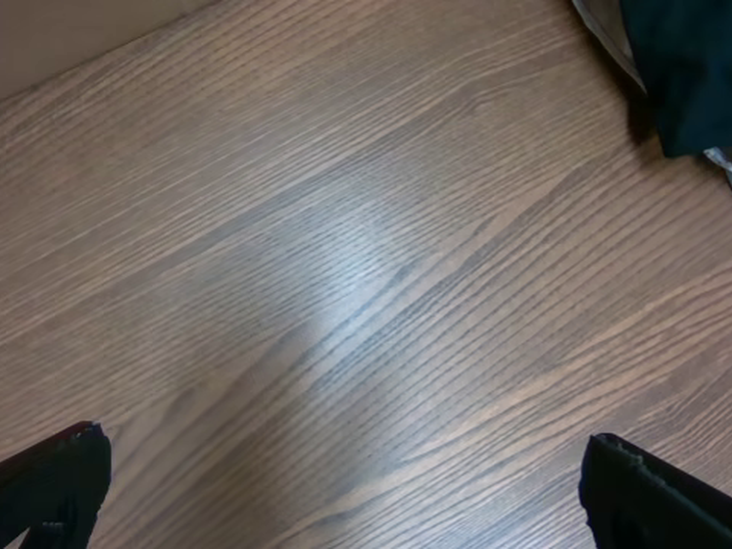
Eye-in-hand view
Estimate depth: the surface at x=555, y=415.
Looks like 37.1 cm.
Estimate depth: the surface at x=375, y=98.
Looks like 38.9 cm.
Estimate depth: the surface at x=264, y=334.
Looks like 35.5 cm.
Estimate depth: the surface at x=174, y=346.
Looks like 34.7 cm.
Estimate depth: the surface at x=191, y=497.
Looks like 33.5 cm.
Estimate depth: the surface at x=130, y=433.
Looks like 33.6 cm.
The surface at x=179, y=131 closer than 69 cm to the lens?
yes
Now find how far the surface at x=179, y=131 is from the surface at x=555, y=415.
Roughly 35.3 cm.
